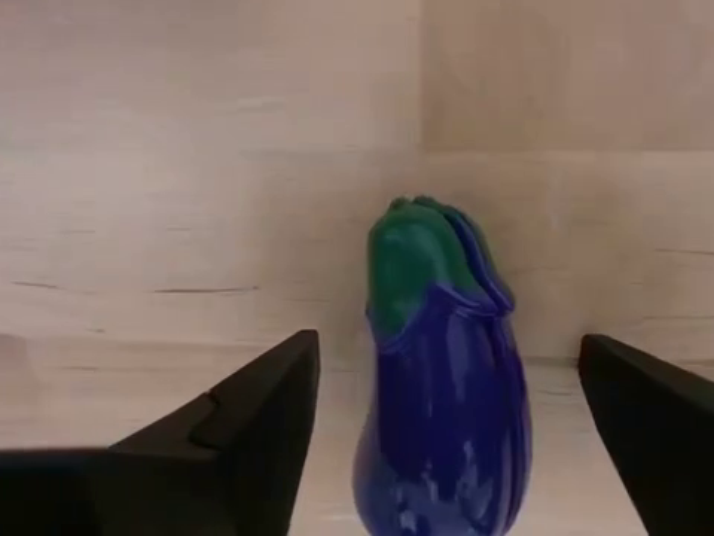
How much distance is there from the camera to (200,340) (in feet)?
0.41

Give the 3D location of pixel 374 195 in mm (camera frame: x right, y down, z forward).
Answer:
(4, -16, 104)

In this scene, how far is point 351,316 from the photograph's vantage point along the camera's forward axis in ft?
0.37

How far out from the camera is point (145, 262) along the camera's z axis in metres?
0.12

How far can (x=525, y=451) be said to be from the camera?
93 mm

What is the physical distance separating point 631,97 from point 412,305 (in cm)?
5.9

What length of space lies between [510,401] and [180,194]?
0.09m

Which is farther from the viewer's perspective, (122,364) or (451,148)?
(122,364)

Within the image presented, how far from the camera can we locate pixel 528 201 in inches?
3.86

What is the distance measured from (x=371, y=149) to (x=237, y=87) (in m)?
0.03

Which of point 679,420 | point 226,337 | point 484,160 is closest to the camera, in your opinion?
point 679,420

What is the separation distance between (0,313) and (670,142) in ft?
0.54

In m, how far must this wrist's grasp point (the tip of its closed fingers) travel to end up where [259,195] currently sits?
0.06

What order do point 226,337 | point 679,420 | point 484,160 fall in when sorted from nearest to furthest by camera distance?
point 679,420 < point 484,160 < point 226,337

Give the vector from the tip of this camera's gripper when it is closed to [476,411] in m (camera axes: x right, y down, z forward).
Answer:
(0.001, 0.007, -0.022)

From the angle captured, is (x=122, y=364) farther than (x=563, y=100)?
Yes

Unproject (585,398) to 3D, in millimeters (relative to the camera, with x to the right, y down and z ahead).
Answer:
(53, 30, 107)

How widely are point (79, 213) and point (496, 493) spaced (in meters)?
0.11

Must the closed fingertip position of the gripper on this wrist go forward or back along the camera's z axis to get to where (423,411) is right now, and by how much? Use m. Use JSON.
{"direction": "back", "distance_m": 0.021}

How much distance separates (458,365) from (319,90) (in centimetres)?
6.2

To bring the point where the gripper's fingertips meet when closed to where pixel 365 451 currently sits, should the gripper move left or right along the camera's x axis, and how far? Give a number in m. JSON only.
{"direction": "left", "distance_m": 0.019}

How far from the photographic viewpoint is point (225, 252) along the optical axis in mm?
116

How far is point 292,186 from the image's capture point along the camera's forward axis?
0.11 meters

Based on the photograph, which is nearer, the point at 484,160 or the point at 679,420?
the point at 679,420

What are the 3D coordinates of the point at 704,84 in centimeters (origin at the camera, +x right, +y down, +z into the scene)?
(6.6, -3.5, 8.5)

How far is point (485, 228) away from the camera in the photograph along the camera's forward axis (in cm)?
10.1

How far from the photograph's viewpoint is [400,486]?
0.09 metres
